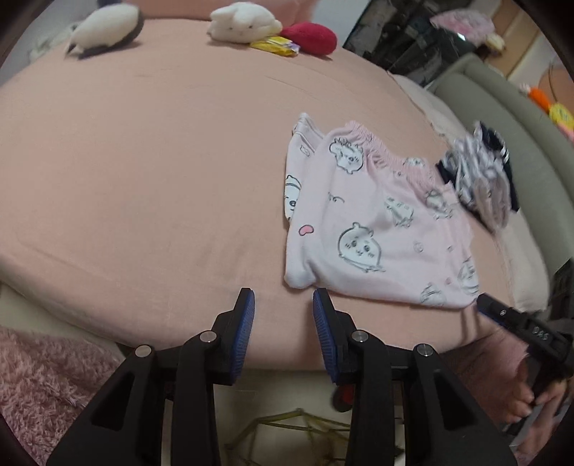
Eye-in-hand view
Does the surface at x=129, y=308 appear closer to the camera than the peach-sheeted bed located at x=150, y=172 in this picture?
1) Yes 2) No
1
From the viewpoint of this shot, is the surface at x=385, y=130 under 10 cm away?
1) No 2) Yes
1
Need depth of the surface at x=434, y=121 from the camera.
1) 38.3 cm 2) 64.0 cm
2
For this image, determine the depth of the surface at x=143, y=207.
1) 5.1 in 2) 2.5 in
1
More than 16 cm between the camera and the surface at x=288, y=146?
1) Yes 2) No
1
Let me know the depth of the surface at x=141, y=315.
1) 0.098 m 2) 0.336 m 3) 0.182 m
1
